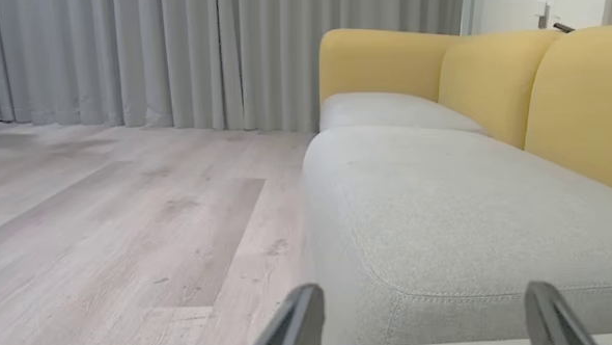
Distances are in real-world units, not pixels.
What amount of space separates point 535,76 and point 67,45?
301.9cm

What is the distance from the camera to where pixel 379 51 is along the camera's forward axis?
108.71 inches

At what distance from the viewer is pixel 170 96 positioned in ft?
12.04

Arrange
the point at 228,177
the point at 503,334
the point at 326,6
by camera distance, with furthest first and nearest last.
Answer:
the point at 326,6
the point at 228,177
the point at 503,334

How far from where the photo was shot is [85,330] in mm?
1111

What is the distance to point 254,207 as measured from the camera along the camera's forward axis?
1941mm

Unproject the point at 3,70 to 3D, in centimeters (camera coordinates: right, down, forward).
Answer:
(-180.8, -59.6, 364.3)

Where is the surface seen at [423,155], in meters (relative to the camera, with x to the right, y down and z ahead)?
(0.238, -0.037, 1.034)

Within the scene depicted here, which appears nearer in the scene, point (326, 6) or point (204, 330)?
point (204, 330)

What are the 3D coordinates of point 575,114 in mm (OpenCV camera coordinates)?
(681, -158, 1229)

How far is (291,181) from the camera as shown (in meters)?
2.33

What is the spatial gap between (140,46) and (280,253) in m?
2.51

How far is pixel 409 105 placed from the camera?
2180 mm

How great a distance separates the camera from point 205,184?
7.415ft

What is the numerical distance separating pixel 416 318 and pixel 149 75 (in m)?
3.41

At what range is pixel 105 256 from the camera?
1.51 meters

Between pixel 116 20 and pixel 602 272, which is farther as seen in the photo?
pixel 116 20

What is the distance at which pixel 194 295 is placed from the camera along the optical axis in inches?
49.17

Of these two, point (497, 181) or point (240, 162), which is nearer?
point (497, 181)

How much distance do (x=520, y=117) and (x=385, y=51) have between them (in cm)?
126.7

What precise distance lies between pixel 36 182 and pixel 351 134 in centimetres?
149.7

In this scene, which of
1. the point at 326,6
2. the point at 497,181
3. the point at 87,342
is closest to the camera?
the point at 497,181

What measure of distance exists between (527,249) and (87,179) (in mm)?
2103
